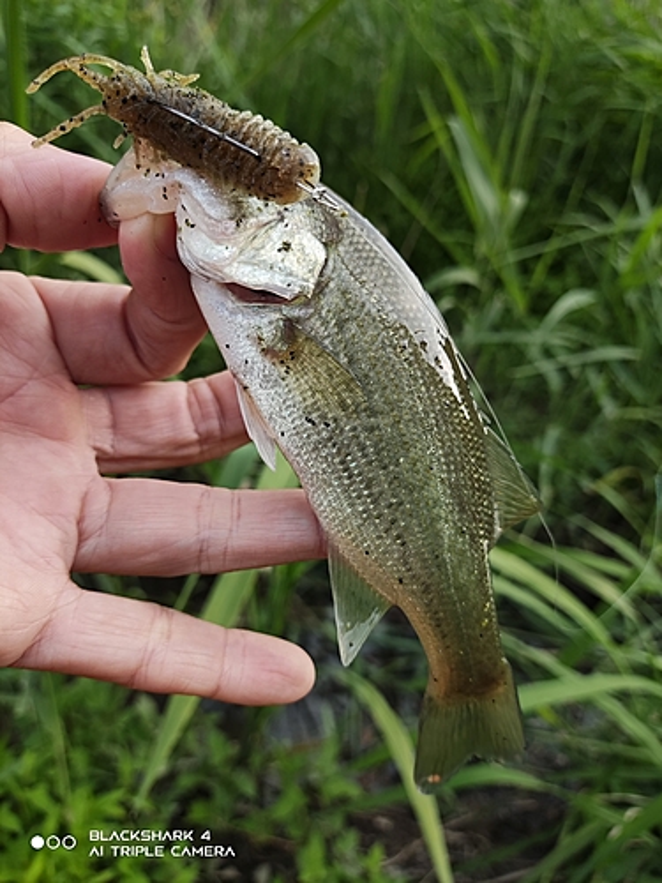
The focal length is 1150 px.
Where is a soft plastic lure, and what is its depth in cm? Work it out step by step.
Location: (191, 128)
Opposite edges: (50, 67), (318, 181)
Apparent size = √((318 − 50)² + (181 − 67)²) = 291 px
Physical size ≈ 6.1 cm
Depth = focal length × physical size / apparent size = 1150 × 6.1 / 291 = 24.1 cm
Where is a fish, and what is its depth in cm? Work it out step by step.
Location: (361, 431)
Opposite edges: (159, 156), (519, 749)
Apparent size = √((519 − 159)² + (749 − 156)²) = 694 px
Physical size ≈ 15.7 cm
Depth = focal length × physical size / apparent size = 1150 × 15.7 / 694 = 26.0 cm
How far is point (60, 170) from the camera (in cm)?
25.9
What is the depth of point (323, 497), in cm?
26.5
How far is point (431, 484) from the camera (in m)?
0.26
